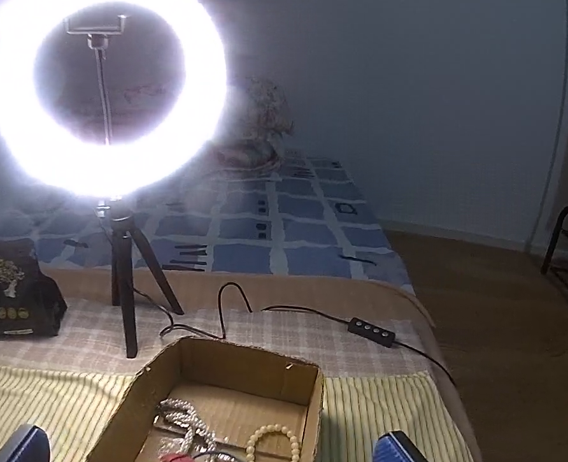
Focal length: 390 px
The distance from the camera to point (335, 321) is 57 cm.
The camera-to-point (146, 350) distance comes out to 48 cm.
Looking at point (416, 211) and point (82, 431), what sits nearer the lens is point (82, 431).
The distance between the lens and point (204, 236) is 86 cm.
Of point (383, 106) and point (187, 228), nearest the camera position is point (187, 228).
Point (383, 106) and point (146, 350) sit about 153 cm from each other.
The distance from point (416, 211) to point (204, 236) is 131 cm.
